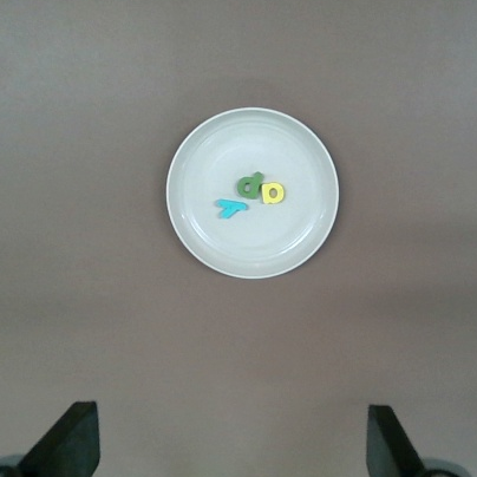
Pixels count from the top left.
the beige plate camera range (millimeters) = 552
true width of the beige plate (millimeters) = 199
